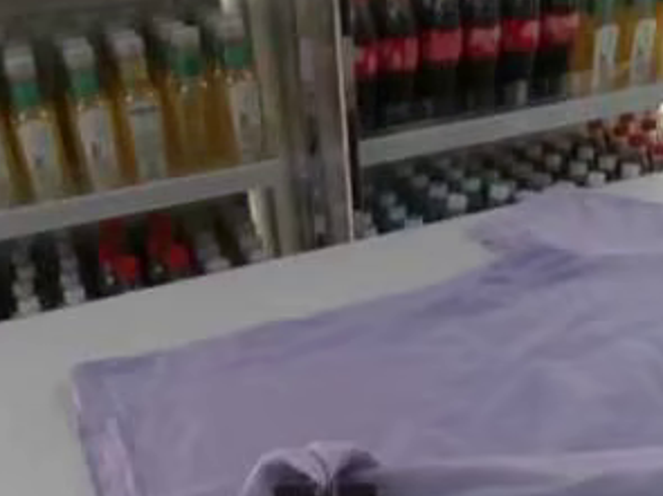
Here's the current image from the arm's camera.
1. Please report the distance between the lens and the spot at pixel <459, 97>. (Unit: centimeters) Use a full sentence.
In camera coordinates, the spot at pixel <459, 97> has a depth of 123.7 cm.
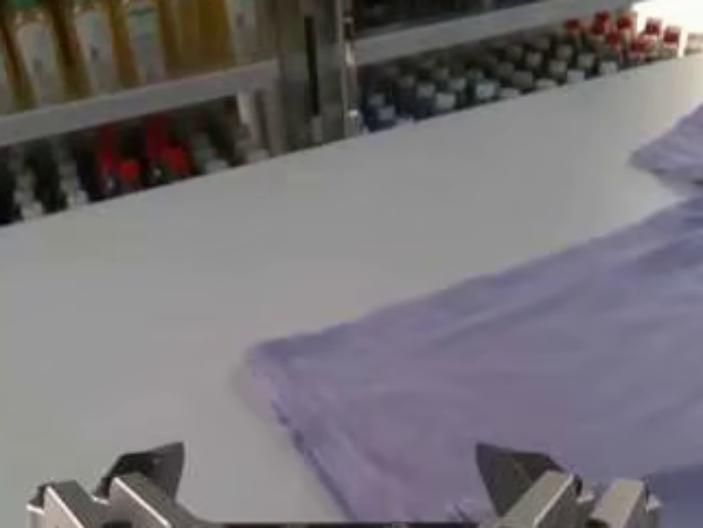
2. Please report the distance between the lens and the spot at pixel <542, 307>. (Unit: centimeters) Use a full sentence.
In camera coordinates, the spot at pixel <542, 307> has a depth of 41.3 cm.
